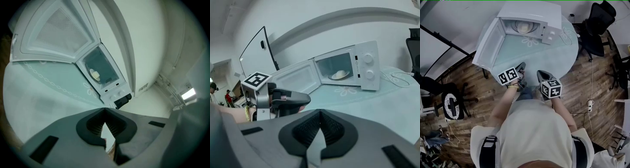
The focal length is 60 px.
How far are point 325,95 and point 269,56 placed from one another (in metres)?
0.92

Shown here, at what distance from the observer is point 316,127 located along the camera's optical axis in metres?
0.10

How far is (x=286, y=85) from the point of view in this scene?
0.41 meters

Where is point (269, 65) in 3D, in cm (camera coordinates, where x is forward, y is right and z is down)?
(83.1, -66.5, -24.8)

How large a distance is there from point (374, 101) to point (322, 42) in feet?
2.90

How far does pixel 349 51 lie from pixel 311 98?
379 millimetres

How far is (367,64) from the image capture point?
22.8cm

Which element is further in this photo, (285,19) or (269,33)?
(269,33)

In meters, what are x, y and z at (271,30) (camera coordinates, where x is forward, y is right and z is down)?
(0.732, -0.730, -0.839)

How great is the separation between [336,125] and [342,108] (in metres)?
0.25

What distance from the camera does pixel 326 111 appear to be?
0.321ft

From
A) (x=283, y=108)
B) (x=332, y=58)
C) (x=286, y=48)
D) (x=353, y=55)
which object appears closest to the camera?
(x=283, y=108)

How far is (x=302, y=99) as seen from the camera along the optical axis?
6.78 inches

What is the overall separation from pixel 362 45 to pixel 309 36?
0.84m

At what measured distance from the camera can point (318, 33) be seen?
743mm

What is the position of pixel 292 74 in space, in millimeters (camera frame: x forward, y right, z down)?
(427, -151, -62)

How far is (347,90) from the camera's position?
38.1 centimetres

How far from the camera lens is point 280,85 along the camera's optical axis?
1.273 feet

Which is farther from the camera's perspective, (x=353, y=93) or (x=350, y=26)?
(x=350, y=26)

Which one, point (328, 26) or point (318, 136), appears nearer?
point (318, 136)

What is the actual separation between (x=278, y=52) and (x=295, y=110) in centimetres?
123.1

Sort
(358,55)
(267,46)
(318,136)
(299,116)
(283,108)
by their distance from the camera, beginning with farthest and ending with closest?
(267,46), (358,55), (318,136), (283,108), (299,116)

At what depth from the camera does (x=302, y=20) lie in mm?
591
